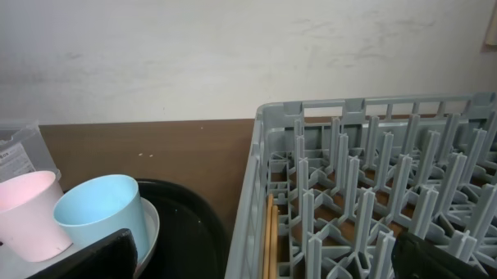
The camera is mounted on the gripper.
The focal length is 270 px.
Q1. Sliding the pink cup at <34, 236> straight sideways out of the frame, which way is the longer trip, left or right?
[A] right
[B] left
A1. [A] right

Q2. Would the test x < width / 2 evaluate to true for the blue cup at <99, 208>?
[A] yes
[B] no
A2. [A] yes

